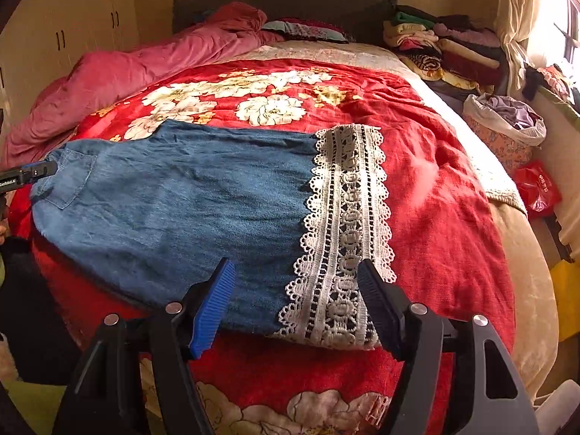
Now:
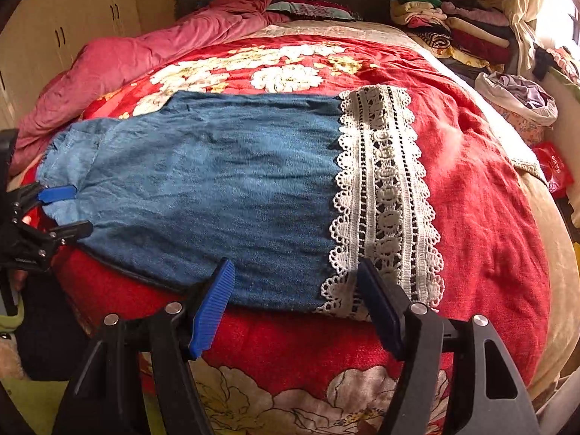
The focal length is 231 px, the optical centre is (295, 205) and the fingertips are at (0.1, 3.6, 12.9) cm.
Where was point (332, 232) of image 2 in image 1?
[295, 269]
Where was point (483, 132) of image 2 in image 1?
[459, 167]
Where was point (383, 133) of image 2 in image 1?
[353, 175]
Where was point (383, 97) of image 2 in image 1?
[356, 137]
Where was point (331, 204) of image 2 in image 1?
[297, 244]
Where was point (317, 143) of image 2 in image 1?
[290, 184]
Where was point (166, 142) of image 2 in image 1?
[154, 174]
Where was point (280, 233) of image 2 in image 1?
[250, 272]
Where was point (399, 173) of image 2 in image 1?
[363, 217]
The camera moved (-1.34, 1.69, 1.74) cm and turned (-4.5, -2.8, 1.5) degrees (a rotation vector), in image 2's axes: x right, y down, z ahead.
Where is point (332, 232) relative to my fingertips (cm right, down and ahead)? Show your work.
Match in image 1: (295, 269)
Lens distortion: small
Corrected for the turn = (295, 269) rotated by (4.5, 2.8, -1.5) degrees = (308, 250)
Shift in x = 308 - 332 = -24 px
Pixels from centre = 308 - 295 = 13 px
Depth = (focal length * move right - pixels from centre * move ahead) / shift = (231 * (-1.34) - 13 * 1.74) / (-24) = (-309.54 - 22.62) / (-24) = -332.16 / (-24) = 13.8 cm
Right of the camera = (x - centre x) * depth / focal length = (332 - 295) * 13.8 / 231 = 2.2 cm
Down from the camera = (y - centre y) * depth / focal length = (232 - 205) * 13.8 / 231 = 1.6 cm
From the fingertips = (right, down, depth) - fingertips = (2.2, 1.6, 13.8) - (0.1, 3.6, 12.9) = (2.1, -2.0, 0.9) cm
Between the fingers? maybe
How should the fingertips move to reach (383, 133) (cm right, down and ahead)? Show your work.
Match in image 1: (353, 175)
Lens distortion: too large to triangulate
Depth ≈ 16.7 cm
Right of the camera ≈ 7.0 cm
Down from the camera ≈ -5.7 cm
From the fingertips = (right, down, depth) - fingertips = (7.0, -5.7, 16.7) - (0.1, 3.6, 12.9) = (6.9, -9.3, 3.8) cm
Between the fingers? no
